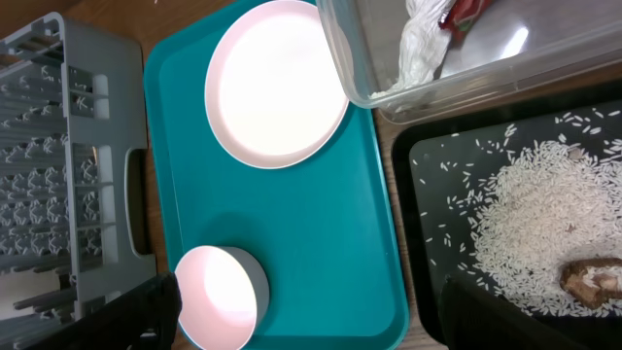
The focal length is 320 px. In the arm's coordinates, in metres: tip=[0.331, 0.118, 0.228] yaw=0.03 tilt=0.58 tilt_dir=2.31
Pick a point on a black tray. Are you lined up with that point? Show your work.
Black tray: at (593, 331)
Where the gripper would land: (403, 210)
Gap right in the picture ≈ 0.144 m
Gap up in the picture ≈ -0.088 m
Picture right, in the arm's axes = (cos(yaw), sin(yaw)) = (cos(0.03), sin(0.03)) = (1.000, 0.030)
Picture up, in the arm's axes = (-sin(yaw), cos(yaw)) = (-0.030, 1.000)
Move = gap right × picture right + gap up × picture up = 0.144 × (1.000, 0.030) + (-0.088) × (-0.030, 1.000) = (0.147, -0.084) m
Goal = tip + move = (0.331, 0.118) + (0.147, -0.084) = (0.478, 0.034) m
Distance to move = √(0.147² + (-0.084)²) = 0.169 m
Lined up (within 0.02 m)? 0.169 ≥ 0.02, so no
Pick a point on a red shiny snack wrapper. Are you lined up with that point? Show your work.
Red shiny snack wrapper: at (465, 18)
Where the gripper would land: (403, 210)
Gap right in the picture ≈ 0.053 m
Gap up in the picture ≈ 0.165 m
Picture right, in the arm's axes = (cos(yaw), sin(yaw)) = (cos(0.03), sin(0.03)) = (1.000, 0.030)
Picture up, in the arm's axes = (-sin(yaw), cos(yaw)) = (-0.030, 1.000)
Move = gap right × picture right + gap up × picture up = 0.053 × (1.000, 0.030) + 0.165 × (-0.030, 1.000) = (0.048, 0.167) m
Goal = tip + move = (0.331, 0.118) + (0.048, 0.167) = (0.379, 0.285) m
Distance to move = √(0.048² + 0.167²) = 0.174 m
Lined up (within 0.02 m)? 0.174 ≥ 0.02, so no
